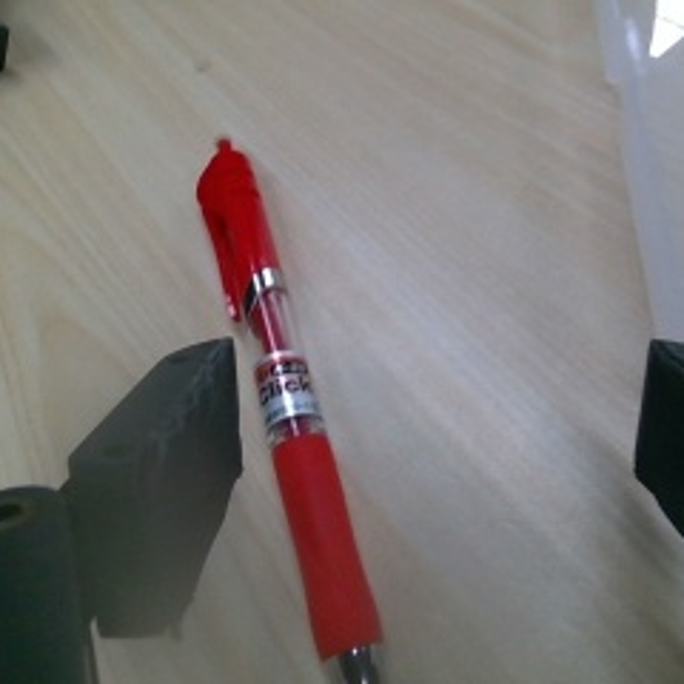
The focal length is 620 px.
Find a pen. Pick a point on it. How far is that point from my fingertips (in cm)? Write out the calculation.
Where the fingertips would meet: pixel (432, 389), depth ~ 11.2 cm
Pen: pixel (346, 622), depth ~ 10.1 cm
Ahead = object depth - fingertip depth = 10.1 - 11.2 = -1.1 cm
Right of the fingertips ~ -1.5 cm
Down from the fingertips ~ 3.8 cm
Straight-line distance = sqrt(ahead**2 + right**2 + down**2) = sqrt((-1.1)**2 + (-1.5)**2 + 3.8**2) = 4.2 cm
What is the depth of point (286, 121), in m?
0.182
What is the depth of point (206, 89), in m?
0.196
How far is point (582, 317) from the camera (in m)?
0.134
